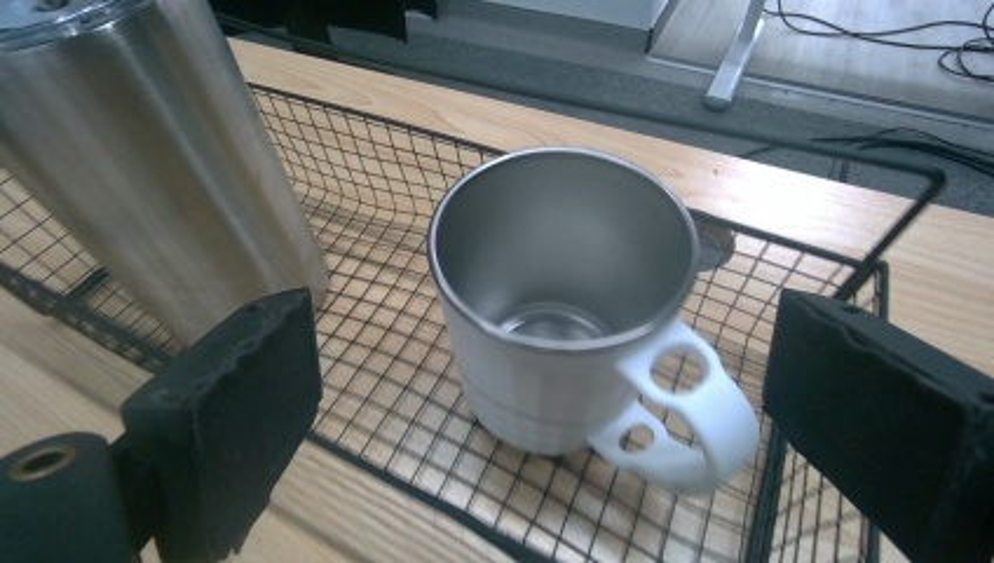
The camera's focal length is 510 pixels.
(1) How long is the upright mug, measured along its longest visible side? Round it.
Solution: About 12 cm, I think.
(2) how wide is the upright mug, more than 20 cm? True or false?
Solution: False
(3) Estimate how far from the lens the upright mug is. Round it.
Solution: Roughly 24 cm.
